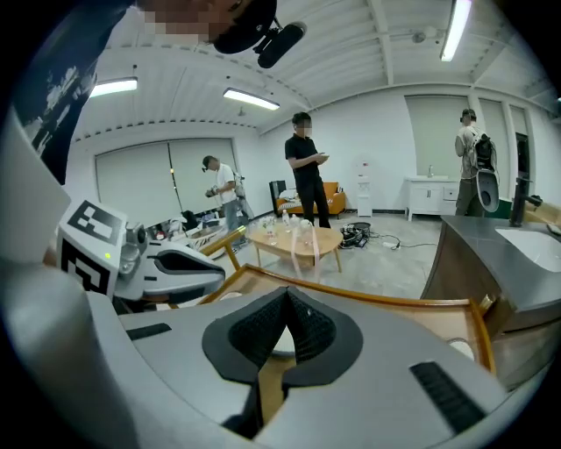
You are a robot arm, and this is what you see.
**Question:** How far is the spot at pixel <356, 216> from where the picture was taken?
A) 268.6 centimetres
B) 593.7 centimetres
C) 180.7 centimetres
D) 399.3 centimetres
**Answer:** A)

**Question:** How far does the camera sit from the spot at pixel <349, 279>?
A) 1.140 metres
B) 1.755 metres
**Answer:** A)

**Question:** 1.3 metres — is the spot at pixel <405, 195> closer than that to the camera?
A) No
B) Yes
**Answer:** A)

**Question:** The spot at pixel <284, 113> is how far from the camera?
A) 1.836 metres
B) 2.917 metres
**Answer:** B)

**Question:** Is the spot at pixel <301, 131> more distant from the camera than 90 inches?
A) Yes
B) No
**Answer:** B)

